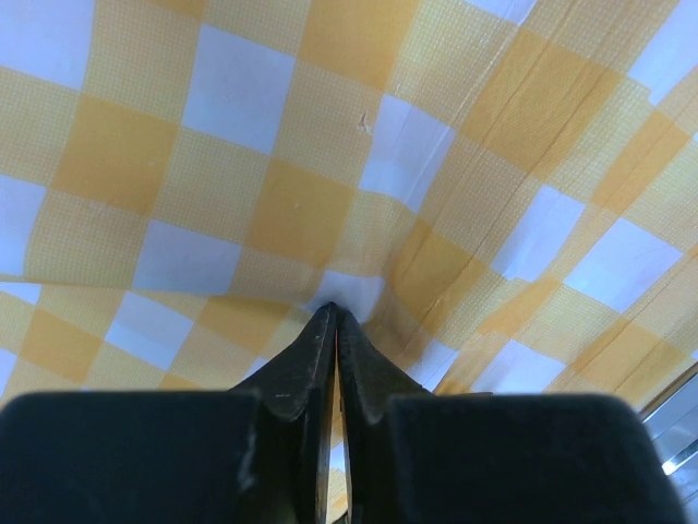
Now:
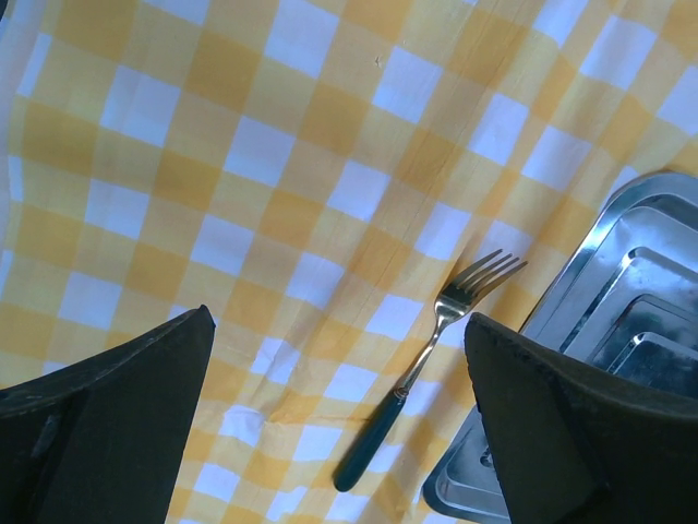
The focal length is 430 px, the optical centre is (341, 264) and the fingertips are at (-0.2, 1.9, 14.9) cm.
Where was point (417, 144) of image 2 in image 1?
[413, 243]
